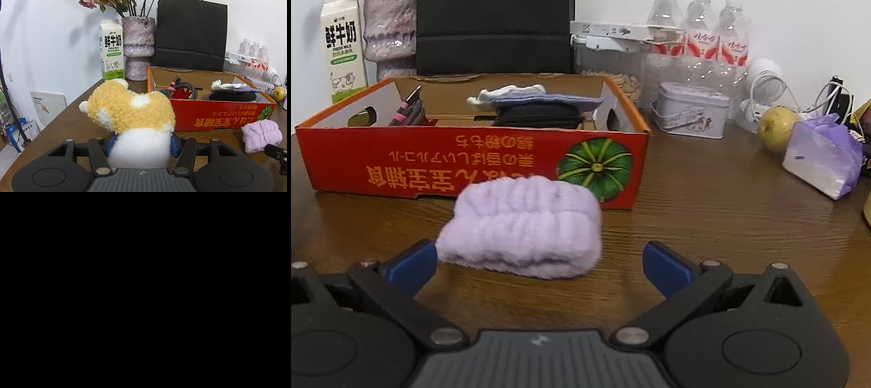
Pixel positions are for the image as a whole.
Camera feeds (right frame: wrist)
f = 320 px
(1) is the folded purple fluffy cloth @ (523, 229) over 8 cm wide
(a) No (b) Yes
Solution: (a)
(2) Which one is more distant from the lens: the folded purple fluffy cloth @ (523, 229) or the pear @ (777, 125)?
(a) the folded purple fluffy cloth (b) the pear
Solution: (b)
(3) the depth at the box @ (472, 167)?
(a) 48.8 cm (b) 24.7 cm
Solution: (b)
